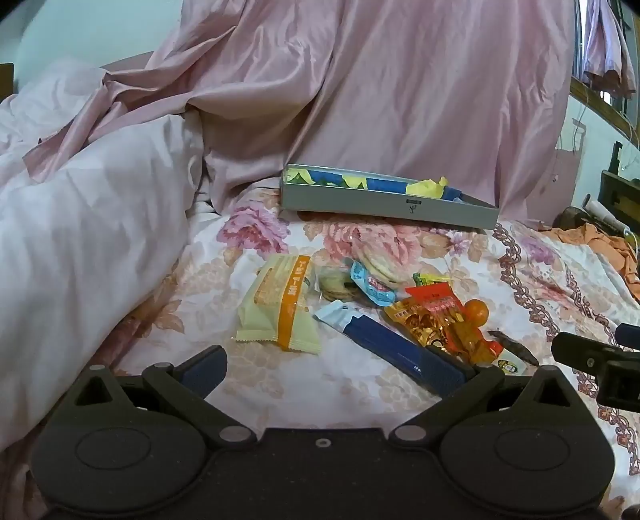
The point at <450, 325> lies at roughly 30.9 centimetres from the camera.
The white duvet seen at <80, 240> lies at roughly 17.3 centimetres from the camera.
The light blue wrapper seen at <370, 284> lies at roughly 34.3 centimetres from the camera.
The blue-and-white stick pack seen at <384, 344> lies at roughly 28.6 centimetres from the camera.
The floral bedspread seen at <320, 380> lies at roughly 24.6 centimetres from the camera.
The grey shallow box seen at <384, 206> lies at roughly 39.0 centimetres from the camera.
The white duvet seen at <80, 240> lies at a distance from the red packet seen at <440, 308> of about 36.5 centimetres.
